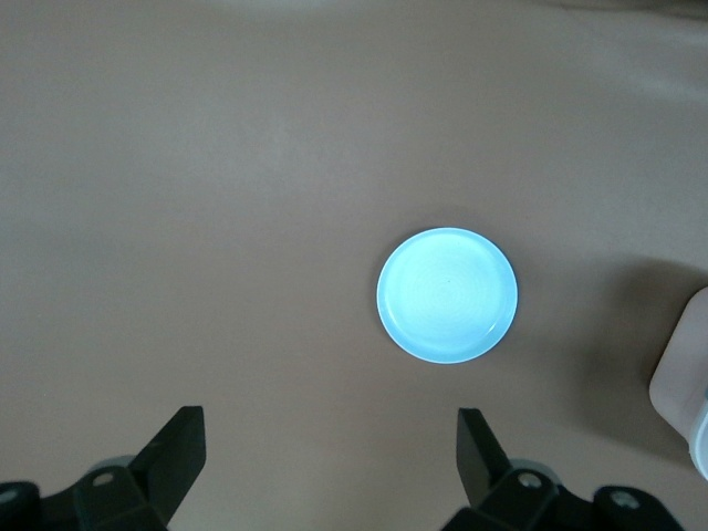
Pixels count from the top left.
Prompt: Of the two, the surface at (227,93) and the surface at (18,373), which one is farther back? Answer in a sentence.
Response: The surface at (18,373) is deeper.

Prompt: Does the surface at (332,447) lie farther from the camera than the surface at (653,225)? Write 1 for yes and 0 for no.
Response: 1

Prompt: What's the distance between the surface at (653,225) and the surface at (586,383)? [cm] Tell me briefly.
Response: Approximately 22.8 centimeters.

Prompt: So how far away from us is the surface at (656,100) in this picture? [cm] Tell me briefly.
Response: Estimated at 53.0 centimeters.

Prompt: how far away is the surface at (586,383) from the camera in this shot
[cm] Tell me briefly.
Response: Depth: 58.9 centimeters.

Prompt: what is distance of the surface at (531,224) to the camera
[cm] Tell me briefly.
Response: Roughly 56.8 centimeters from the viewpoint.

